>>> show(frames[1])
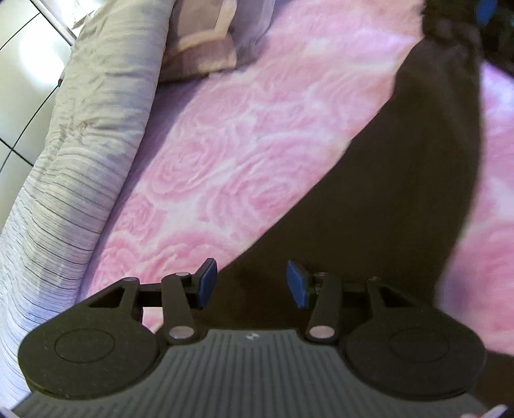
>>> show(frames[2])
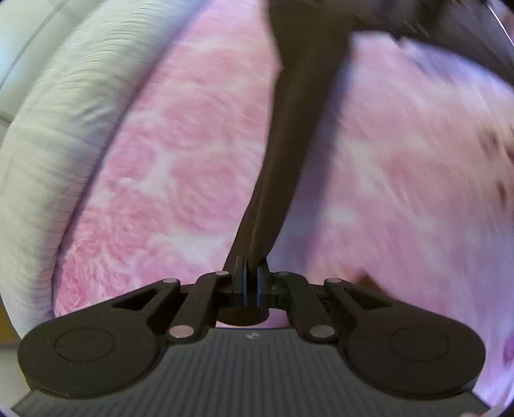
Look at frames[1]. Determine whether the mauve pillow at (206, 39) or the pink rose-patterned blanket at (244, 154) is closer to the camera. the pink rose-patterned blanket
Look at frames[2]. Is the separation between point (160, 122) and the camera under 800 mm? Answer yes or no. yes
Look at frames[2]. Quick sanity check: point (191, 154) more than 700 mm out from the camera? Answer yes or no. no
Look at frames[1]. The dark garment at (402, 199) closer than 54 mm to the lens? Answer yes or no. no
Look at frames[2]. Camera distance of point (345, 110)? 267 mm
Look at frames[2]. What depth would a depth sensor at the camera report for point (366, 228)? 226 mm
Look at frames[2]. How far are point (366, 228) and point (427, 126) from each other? 148 mm
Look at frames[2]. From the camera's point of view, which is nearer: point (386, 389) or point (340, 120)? point (386, 389)
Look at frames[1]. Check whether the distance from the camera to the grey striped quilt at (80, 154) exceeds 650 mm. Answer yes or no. no
